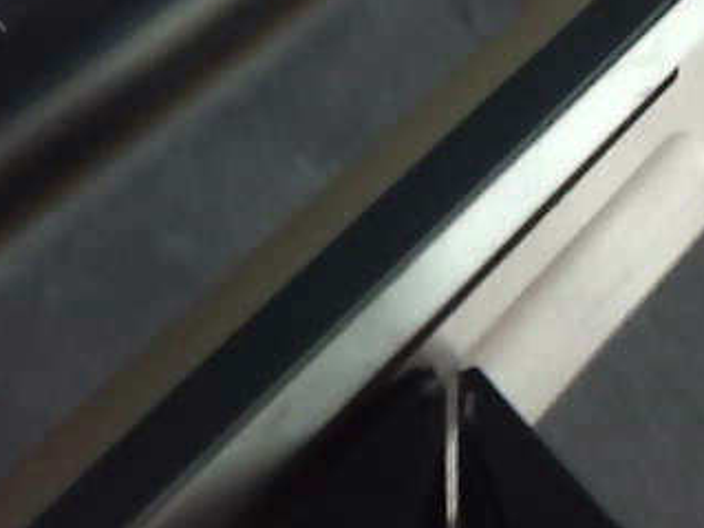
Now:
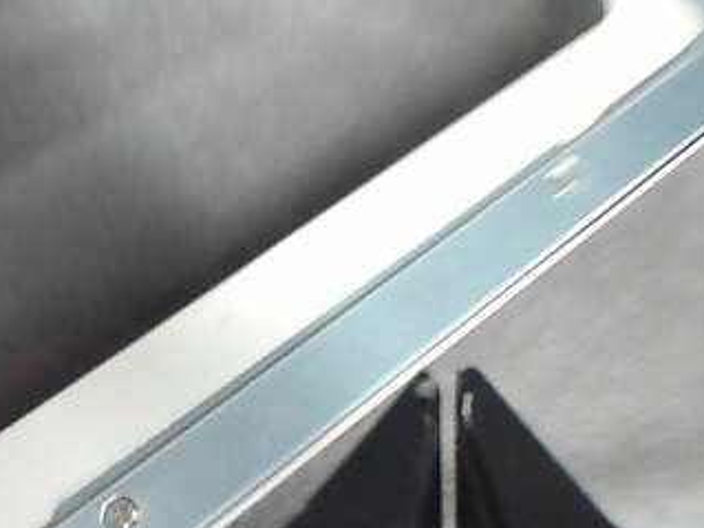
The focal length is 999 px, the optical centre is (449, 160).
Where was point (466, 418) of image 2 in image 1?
on the gripper
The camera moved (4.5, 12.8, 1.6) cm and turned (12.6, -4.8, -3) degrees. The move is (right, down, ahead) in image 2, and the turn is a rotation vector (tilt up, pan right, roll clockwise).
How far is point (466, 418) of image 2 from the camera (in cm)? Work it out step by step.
In image 1: it moves with the camera, so can't triangulate
Depth by eye ~ 10.6 cm
